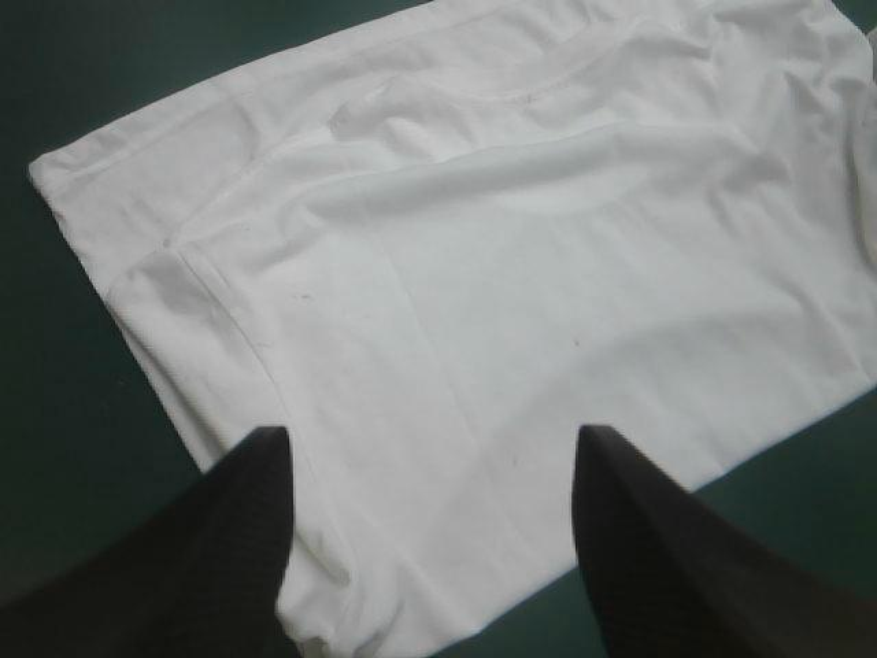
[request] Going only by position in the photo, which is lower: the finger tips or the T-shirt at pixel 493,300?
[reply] the finger tips
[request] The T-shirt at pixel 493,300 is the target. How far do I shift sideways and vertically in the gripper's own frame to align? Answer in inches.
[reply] 1.4 to the right; 2.7 down
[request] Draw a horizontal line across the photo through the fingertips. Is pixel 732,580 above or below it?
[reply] below
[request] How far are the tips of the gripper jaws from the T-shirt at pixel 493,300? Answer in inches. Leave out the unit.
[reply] 10.8
